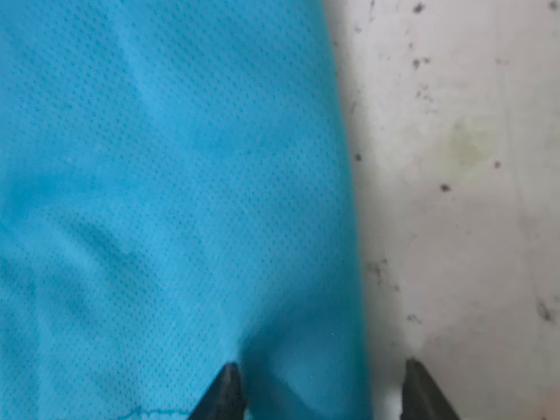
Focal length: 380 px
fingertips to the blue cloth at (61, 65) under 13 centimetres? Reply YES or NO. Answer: YES.
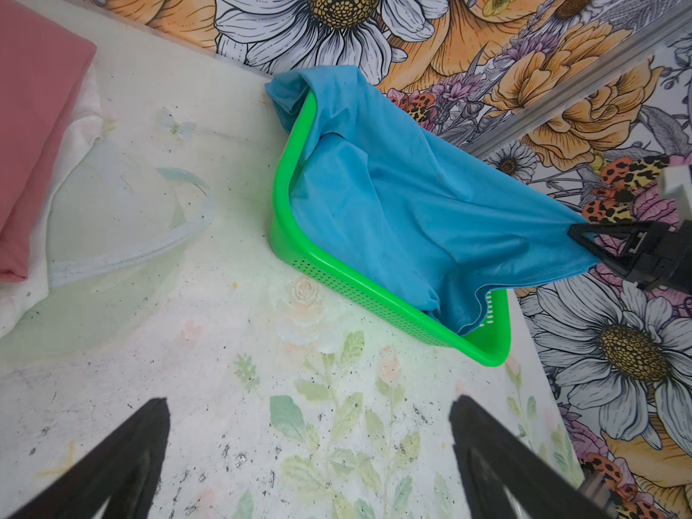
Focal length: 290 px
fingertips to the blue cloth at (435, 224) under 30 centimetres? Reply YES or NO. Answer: NO.
